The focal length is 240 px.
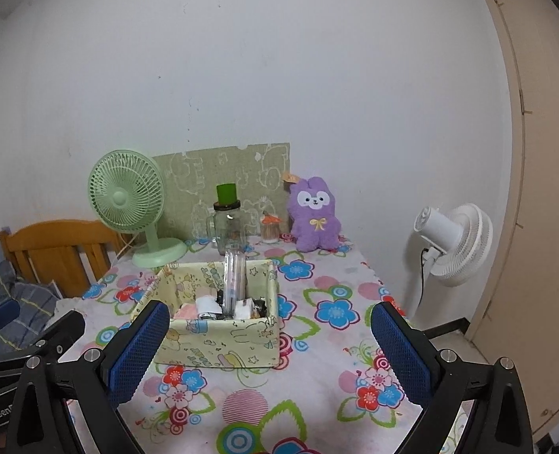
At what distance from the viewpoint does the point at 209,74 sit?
0.60 m

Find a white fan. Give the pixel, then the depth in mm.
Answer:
[457,243], 622 mm

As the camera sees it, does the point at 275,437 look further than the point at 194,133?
No

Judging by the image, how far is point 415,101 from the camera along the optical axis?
0.67 meters

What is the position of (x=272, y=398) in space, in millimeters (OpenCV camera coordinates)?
(-6, 218, 256)

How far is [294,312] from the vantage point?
42.0 centimetres

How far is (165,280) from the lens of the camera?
38.2 centimetres

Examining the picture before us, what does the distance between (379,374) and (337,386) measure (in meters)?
0.06

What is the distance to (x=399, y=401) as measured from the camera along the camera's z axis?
0.23 metres

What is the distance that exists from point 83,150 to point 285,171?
721 millimetres

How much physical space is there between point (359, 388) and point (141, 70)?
37.18 inches

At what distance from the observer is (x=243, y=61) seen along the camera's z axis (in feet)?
1.96

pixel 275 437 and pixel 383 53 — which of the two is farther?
pixel 383 53

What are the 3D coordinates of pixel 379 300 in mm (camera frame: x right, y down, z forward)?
(196, 142, 432)

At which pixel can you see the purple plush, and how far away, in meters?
(314, 213), 0.649 meters

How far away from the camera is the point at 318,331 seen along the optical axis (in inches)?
14.59

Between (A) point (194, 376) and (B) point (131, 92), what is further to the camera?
(B) point (131, 92)

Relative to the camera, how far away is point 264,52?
0.59 metres

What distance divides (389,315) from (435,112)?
91.4 centimetres
